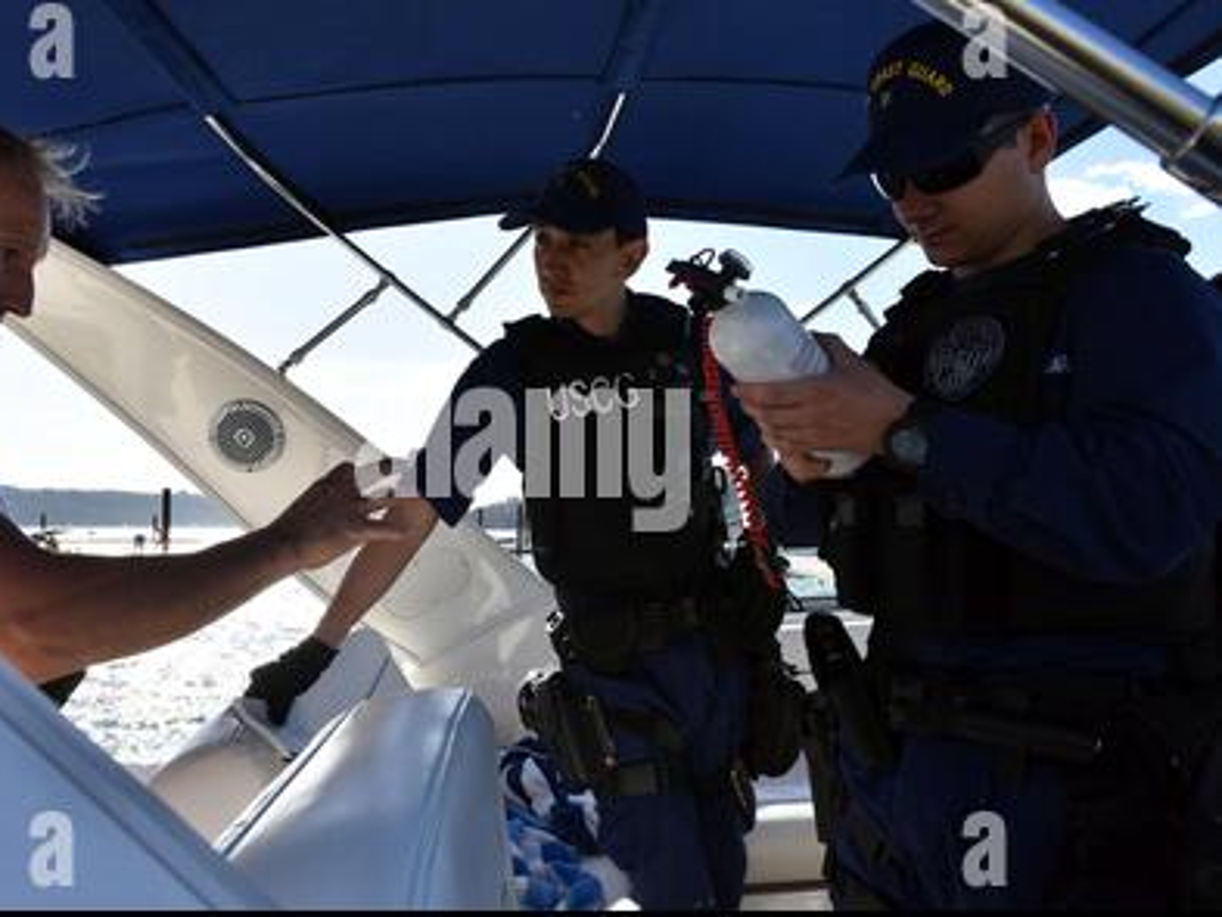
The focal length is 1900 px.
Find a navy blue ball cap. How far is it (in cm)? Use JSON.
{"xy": [937, 97], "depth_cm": 224.7}
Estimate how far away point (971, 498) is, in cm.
206.1
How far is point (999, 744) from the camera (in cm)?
225.9
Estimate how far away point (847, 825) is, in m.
2.494
